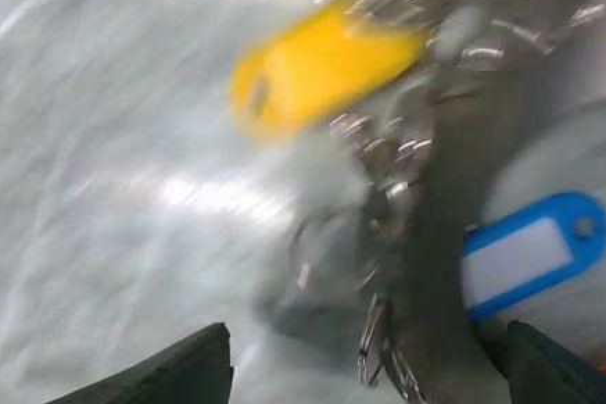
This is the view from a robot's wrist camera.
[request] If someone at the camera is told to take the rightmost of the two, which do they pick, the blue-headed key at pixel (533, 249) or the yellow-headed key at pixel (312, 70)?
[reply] the blue-headed key
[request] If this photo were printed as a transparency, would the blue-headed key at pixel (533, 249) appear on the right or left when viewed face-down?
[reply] left
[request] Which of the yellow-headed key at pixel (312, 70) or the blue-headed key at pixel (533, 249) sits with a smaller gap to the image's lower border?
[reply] the blue-headed key
